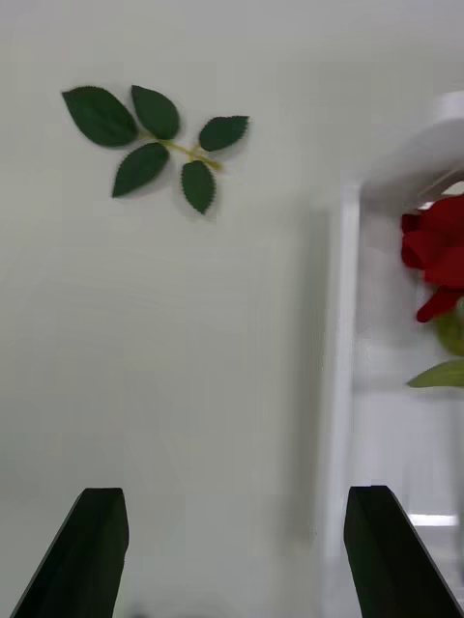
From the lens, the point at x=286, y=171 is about 31.3 centimeters away.
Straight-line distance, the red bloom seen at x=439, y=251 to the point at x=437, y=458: 16.7 centimeters.
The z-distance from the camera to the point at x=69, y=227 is 32.5 centimeters.
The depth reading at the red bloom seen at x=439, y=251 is 26.5 centimeters.
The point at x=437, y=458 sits 30.4 centimeters from the camera.
